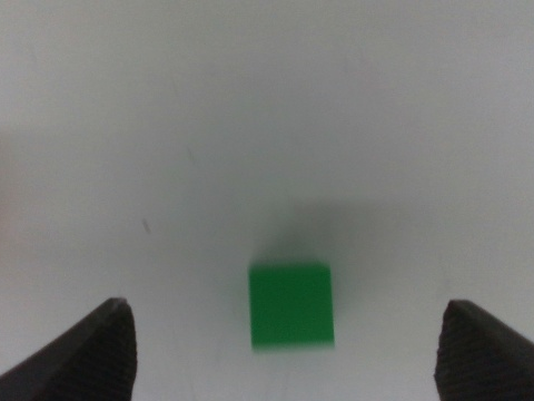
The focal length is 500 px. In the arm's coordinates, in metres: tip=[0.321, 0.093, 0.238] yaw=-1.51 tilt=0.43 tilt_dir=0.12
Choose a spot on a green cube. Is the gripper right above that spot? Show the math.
Green cube: pixel (290, 303)
Spot straight below the gripper: (279, 275)
Gap right in the picture ≈ 0.008 m
Gap up in the picture ≈ -0.017 m
Picture right, in the arm's axes = (cos(yaw), sin(yaw)) = (cos(-1.51), sin(-1.51)) = (0.061, -0.998)
Picture up, in the arm's axes = (-sin(yaw), cos(yaw)) = (0.998, 0.061)
Move = gap right × picture right + gap up × picture up = 0.008 × (0.061, -0.998) + (-0.017) × (0.998, 0.061) = (-0.016, -0.009) m
Target = tip + move = (0.321, 0.093) + (-0.016, -0.009) = (0.305, 0.084) m
Distance to move = √((-0.016)² + (-0.009)²) = 0.018 m
Lined up (within 0.02 m)? 0.018 < 0.02, so yes
